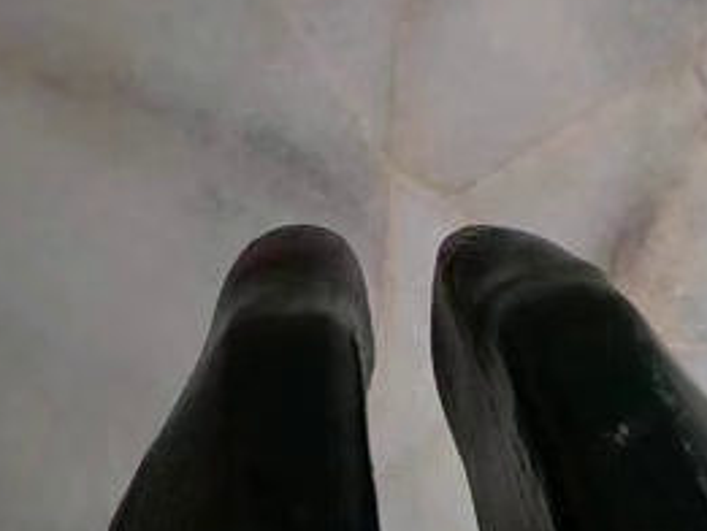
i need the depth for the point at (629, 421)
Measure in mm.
67 millimetres
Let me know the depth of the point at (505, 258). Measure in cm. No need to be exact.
9 centimetres
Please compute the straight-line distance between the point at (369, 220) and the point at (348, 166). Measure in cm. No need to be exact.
4 centimetres
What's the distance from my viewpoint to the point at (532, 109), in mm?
704 millimetres
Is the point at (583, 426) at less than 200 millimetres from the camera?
yes
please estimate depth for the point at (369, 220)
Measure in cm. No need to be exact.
69 centimetres
